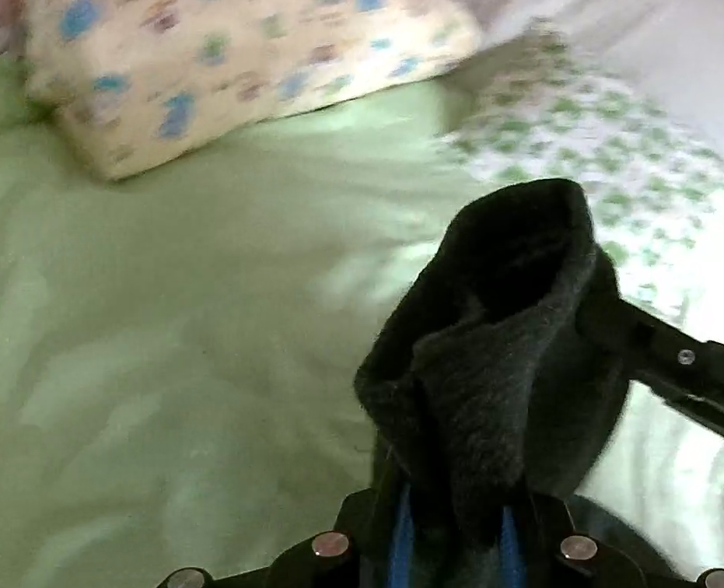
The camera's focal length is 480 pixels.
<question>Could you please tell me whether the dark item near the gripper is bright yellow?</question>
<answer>No, it's black or dark grey.</answer>
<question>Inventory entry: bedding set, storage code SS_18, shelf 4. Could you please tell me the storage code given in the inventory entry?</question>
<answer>The storage code given is SS_18.</answer>
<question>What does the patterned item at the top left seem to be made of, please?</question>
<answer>It seems to be made of soft fabric with a printed pattern.</answer>
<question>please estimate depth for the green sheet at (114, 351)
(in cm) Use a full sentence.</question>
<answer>In camera coordinates, the green sheet at (114, 351) has a depth of 23.1 cm.</answer>
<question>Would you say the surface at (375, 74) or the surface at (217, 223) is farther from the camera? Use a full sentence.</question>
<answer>In terms of distance to the camera, between the surface at (375, 74) and the surface at (217, 223) the larger belongs to the surface at (375, 74).</answer>
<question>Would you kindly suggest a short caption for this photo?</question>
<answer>Robot gripper working over a bed</answer>
